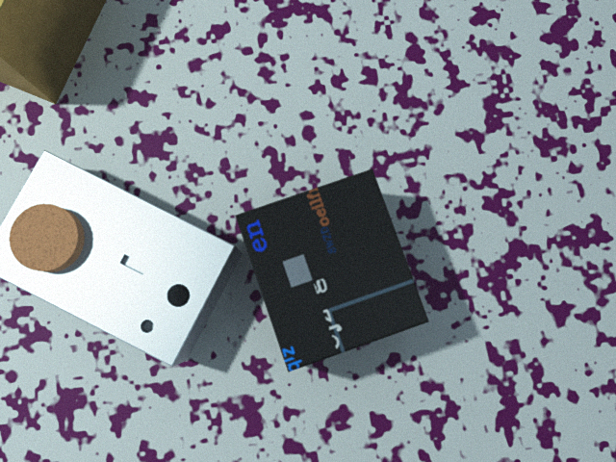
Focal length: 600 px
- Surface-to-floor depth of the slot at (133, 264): 0.3 centimeters
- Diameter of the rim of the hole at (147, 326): 0.5 centimeters
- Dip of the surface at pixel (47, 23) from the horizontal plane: 90 degrees
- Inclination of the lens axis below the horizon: 82 degrees
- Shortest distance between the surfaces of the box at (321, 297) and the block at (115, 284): 0.4 centimeters
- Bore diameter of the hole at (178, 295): 0.9 centimeters
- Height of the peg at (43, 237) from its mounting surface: 0.8 centimeters
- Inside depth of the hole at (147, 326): 0.6 centimeters
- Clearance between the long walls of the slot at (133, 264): 0.4 centimeters
